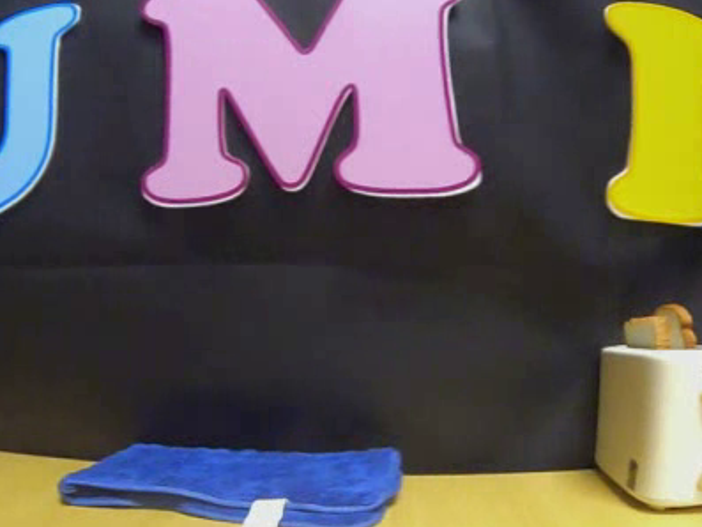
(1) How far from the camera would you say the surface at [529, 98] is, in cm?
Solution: 60.7 centimeters
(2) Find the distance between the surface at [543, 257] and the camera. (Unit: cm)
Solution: 62.8 centimeters
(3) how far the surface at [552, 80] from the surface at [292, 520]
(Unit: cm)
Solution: 60.1 centimeters
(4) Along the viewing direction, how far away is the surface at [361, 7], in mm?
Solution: 604 millimeters
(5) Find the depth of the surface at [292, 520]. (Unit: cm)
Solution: 46.8 centimeters
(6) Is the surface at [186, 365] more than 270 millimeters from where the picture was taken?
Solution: yes
